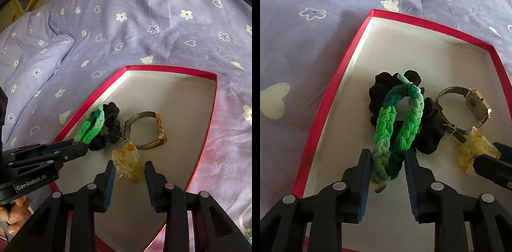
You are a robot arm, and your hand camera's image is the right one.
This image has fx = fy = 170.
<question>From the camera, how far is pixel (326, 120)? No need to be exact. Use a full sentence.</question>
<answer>The depth at pixel (326, 120) is 14 centimeters.</answer>
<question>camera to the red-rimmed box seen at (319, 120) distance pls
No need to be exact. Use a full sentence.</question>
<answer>The red-rimmed box seen at (319, 120) lies at roughly 12 centimeters from the camera.</answer>
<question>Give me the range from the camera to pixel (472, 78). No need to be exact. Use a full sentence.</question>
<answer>From the viewpoint of this photo, pixel (472, 78) is 21 centimeters away.</answer>
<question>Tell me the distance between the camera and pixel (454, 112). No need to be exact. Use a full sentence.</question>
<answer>Pixel (454, 112) is at a depth of 17 centimeters.</answer>
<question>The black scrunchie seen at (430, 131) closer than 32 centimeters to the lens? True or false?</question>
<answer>true</answer>
